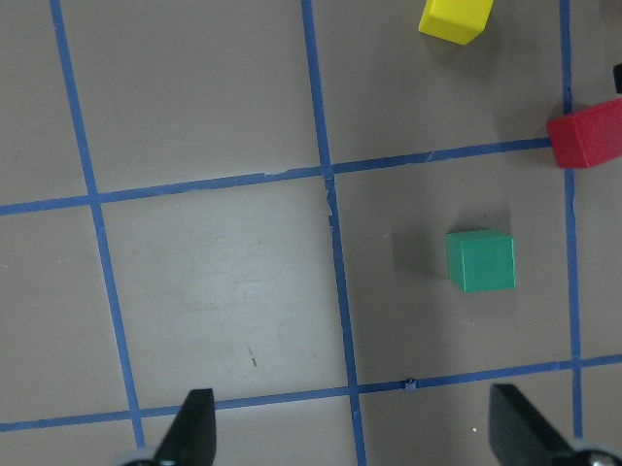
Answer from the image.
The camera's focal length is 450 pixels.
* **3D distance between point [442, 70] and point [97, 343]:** 45 cm.
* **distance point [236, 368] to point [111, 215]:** 21 cm.
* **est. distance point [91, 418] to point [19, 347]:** 11 cm.
